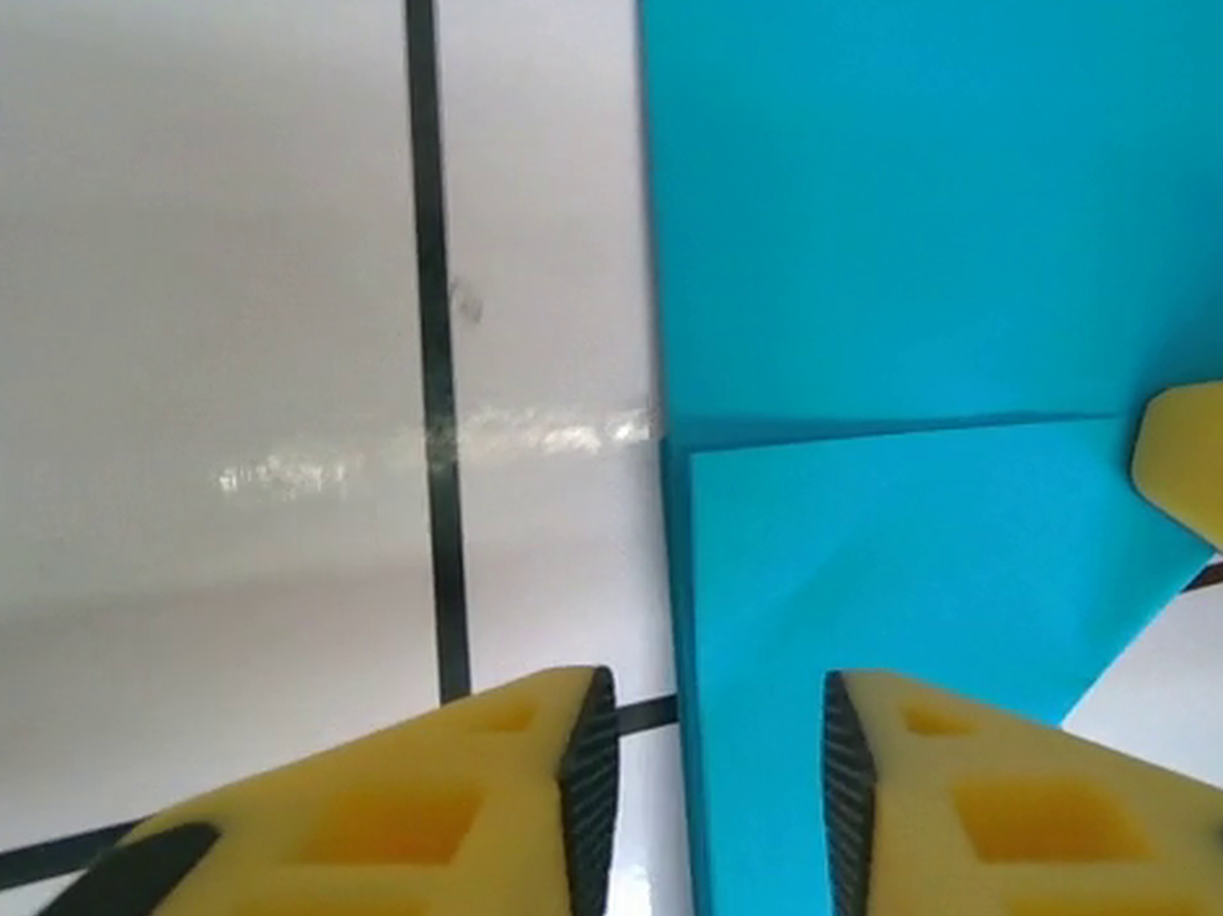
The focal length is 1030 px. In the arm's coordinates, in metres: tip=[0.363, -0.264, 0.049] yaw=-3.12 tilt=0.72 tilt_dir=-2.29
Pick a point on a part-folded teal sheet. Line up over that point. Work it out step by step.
Part-folded teal sheet: pixel (989, 156)
Spot straight below the gripper: (551, 624)
Offset right in the image ≈ 0.070 m
Offset up in the image ≈ 0.066 m
Image right, in the arm's axes = (cos(yaw), sin(yaw)) = (cos(-3.12), sin(-3.12)) = (-1.000, -0.022)
Image up, in the arm's axes = (-sin(yaw), cos(yaw)) = (0.022, -1.000)
Move = offset right · image right + offset up · image up = 0.070 · (-1.000, -0.022) + 0.066 · (0.022, -1.000) = (-0.069, -0.068) m
Goal = tip + move = (0.363, -0.264) + (-0.069, -0.068) = (0.294, -0.332) m
Length of the move = √((-0.069)² + (-0.068)²) = 0.097 m
Lined up to begin with (within 0.02 m)? 0.097 ≥ 0.02, so no
